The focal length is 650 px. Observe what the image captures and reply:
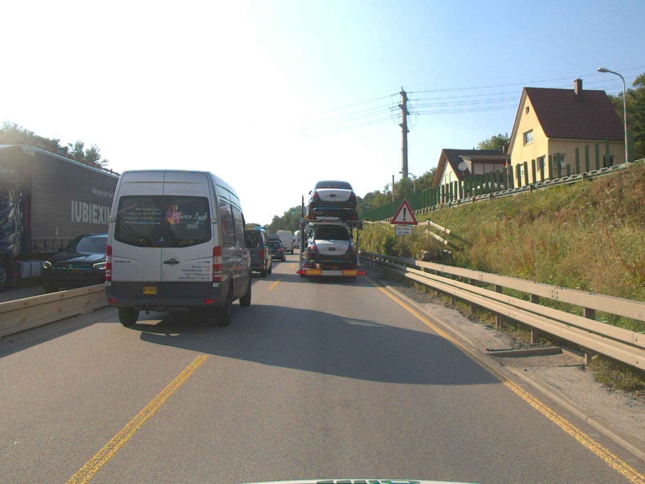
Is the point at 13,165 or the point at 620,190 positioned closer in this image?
the point at 13,165

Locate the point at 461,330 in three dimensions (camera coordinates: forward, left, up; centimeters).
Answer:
(1093, -235, -142)

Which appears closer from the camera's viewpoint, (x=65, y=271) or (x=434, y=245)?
(x=65, y=271)

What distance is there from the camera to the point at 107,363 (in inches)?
326

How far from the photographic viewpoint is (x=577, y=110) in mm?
59207

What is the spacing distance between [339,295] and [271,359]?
33.9 ft

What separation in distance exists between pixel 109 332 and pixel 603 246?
11467 mm

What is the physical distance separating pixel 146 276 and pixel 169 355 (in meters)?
1.86

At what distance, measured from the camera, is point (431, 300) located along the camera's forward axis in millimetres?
16797

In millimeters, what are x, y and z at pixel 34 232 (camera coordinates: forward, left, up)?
(19694, 8662, 263)

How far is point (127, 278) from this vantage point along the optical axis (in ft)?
33.4

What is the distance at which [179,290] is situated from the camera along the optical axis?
33.5 ft

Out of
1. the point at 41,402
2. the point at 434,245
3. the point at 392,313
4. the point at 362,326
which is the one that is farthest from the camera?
the point at 434,245

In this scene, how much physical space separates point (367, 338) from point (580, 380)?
163 inches

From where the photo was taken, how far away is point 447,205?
4372cm

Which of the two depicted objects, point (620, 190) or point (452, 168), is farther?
point (452, 168)

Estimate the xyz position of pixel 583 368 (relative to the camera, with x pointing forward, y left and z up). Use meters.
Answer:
(7.46, -3.01, -1.39)

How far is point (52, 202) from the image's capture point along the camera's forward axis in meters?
20.9

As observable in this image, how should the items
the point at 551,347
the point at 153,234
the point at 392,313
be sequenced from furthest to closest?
the point at 392,313
the point at 153,234
the point at 551,347

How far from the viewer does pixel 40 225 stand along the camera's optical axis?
20126 mm

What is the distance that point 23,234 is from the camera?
19.2 meters

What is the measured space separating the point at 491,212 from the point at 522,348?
86.8 ft

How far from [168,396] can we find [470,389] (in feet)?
10.2
